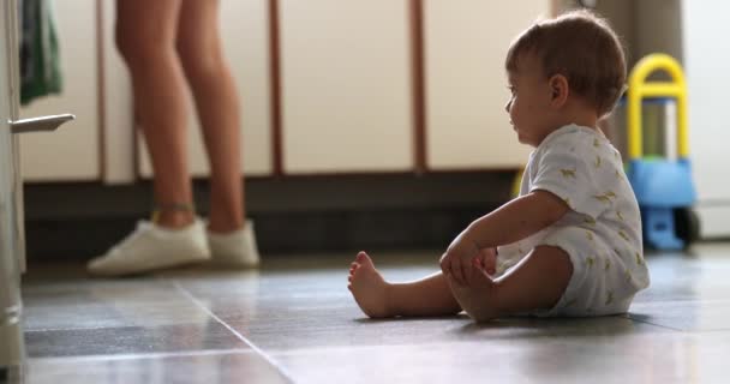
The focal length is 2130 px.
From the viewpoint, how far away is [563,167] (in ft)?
7.82

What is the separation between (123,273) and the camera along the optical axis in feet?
14.1

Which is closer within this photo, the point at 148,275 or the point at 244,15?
the point at 148,275

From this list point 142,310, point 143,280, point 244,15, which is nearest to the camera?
point 142,310

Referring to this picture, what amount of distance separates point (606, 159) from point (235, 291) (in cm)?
116

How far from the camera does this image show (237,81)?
581cm

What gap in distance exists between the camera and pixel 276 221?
6.26 metres

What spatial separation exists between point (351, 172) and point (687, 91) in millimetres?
975

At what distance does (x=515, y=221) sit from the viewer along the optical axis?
234cm

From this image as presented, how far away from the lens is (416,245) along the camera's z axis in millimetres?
6069

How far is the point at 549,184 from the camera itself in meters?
2.37

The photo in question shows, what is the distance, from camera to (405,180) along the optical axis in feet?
21.1

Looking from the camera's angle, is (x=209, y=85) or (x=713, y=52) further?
(x=713, y=52)

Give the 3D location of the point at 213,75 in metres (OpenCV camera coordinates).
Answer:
(-0.33, -0.25, 4.62)

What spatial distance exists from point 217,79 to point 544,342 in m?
2.69

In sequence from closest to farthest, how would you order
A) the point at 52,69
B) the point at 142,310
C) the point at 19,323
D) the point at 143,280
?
the point at 19,323 → the point at 142,310 → the point at 143,280 → the point at 52,69

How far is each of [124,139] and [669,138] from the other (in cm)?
152

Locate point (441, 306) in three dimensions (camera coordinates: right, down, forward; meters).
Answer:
(0.09, 0.14, 2.56)

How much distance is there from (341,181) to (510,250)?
380 cm

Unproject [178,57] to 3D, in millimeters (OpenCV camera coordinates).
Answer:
(-410, -297, 4674)

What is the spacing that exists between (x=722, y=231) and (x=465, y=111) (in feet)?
2.60

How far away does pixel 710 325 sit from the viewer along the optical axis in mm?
2240
